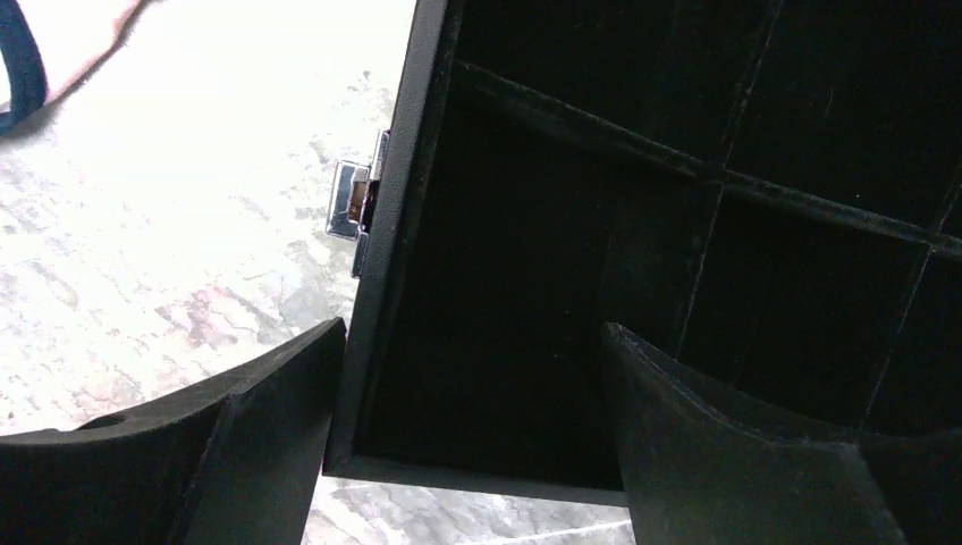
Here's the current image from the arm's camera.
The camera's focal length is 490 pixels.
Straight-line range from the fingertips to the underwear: fifteen centimetres.
